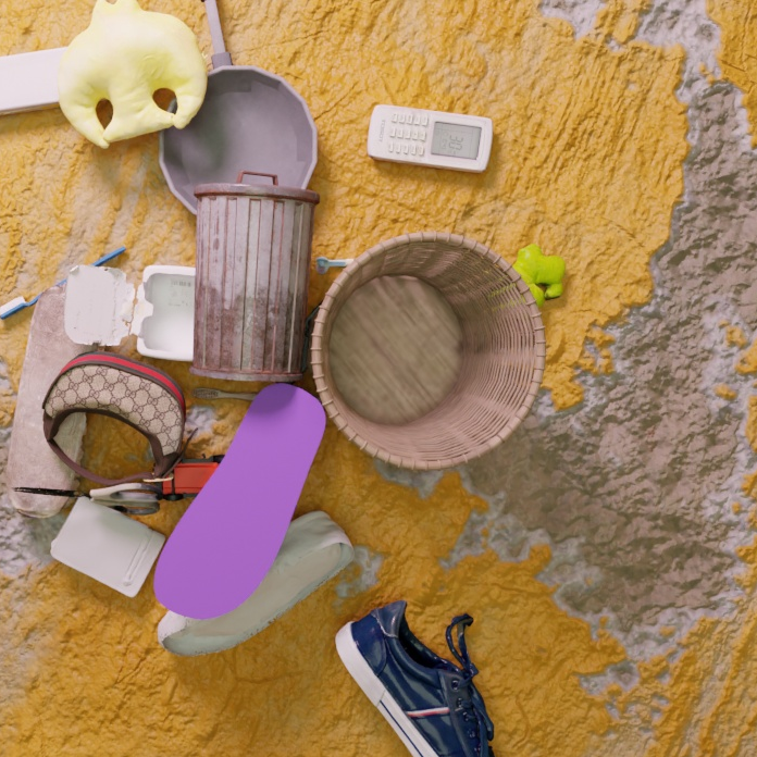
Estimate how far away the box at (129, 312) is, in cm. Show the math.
Opposite edges: (64, 312), (194, 312)
Actual span parallel to the image plane ~ 14.6 cm
Apparent span = 194 - 64 = 130 px
Focal length ~ 1000 px
Distance from the camera = focal length * actual span / apparent span = 1000 * 14.6 / 130 = 112.3 cm
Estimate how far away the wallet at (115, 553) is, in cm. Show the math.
Opposite edges: (63, 524), (151, 568)
Actual span parallel to the image plane ~ 11.4 cm
Apparent span = sqrt((151 - 63)**2 + (568 - 524)**2) = 98 px
Distance from the camera = focal length * actual span / apparent span = 1000 * 11.4 / 98 = 116.3 cm
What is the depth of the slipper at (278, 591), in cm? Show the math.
Opposite edges: (171, 653), (342, 528)
Actual span parallel to the image plane ~ 24.0 cm
Apparent span = sqrt((342 - 171)**2 + (653 - 528)**2) = 212 px
Distance from the camera = focal length * actual span / apparent span = 1000 * 24.0 / 212 = 113.2 cm
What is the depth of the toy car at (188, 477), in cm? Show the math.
Opposite edges: (168, 500), (214, 455)
Actual span parallel to the image plane ~ 7.3 cm
Apparent span = sqrt((214 - 168)**2 + (500 - 455)**2) = 64 px
Distance from the camera = focal length * actual span / apparent span = 1000 * 7.3 / 64 = 114.1 cm
